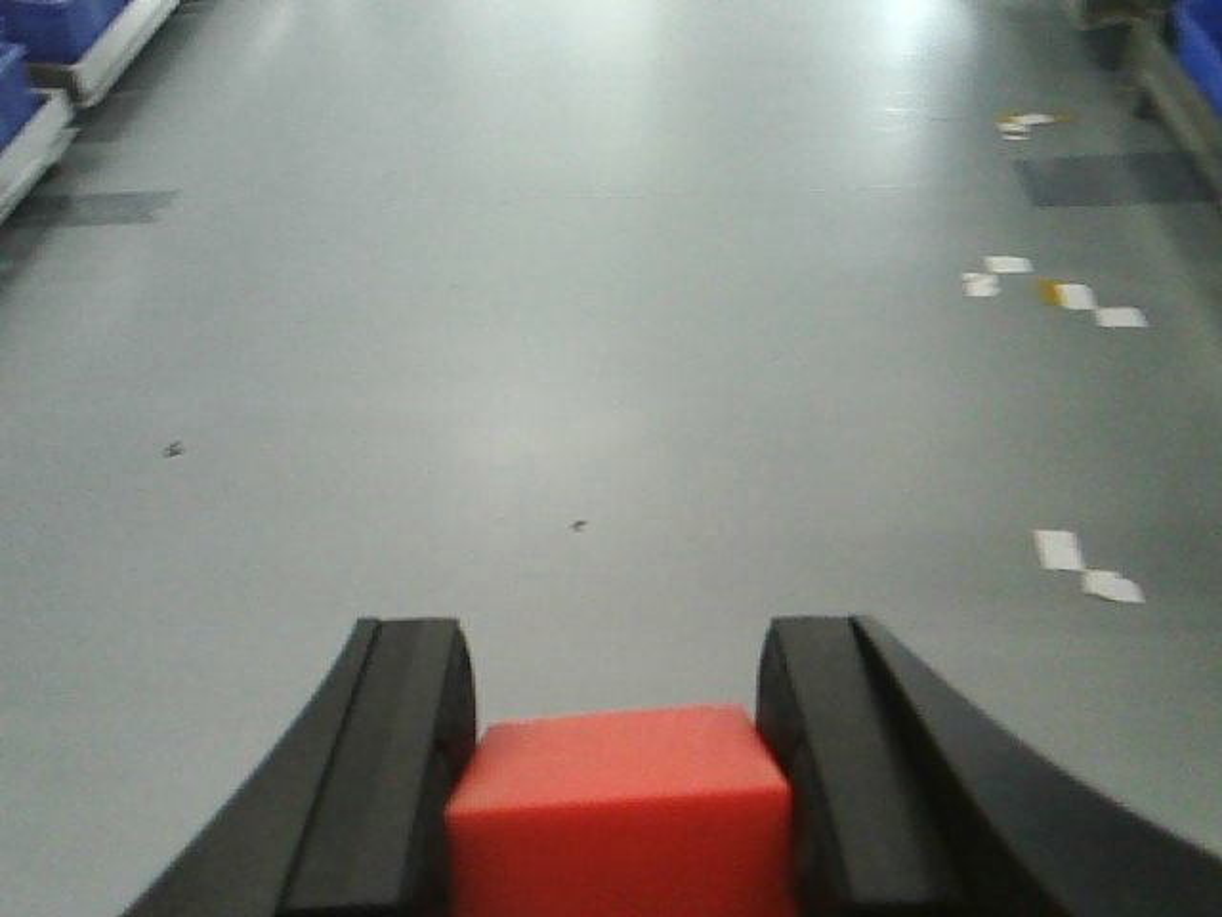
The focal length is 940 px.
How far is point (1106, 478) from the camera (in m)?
1.348
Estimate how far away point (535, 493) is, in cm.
145.5
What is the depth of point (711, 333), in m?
1.657
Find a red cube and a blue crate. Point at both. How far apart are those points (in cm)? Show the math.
Red cube: at (642, 812), depth: about 9.7 cm
Blue crate: at (1194, 56), depth: about 161.7 cm
Offset across the image: about 120.0 cm
Depth offset = 161.7 - 9.7 = 152.0 cm
Distance = sqrt(offset across the image^2 + depth offset^2) = sqrt(120.0^2 + 152.0^2) = 193.7 cm
